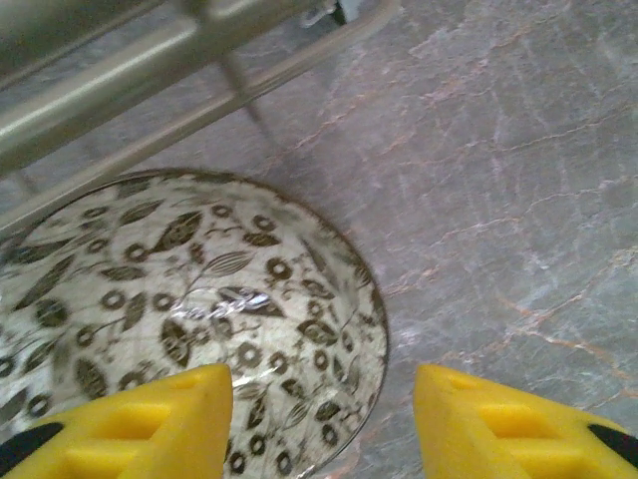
> Who's farther from the camera here, the point at 180,101 or the point at 64,388?
the point at 180,101
> Need the closer of the point at 171,400 and the point at 584,166 to the camera.
the point at 171,400
> Let me know the depth of the point at 593,44.
0.186 m
> What distance is the point at 248,310 from the camera at?
0.161 m
> Range to the point at 581,381?
0.214 m
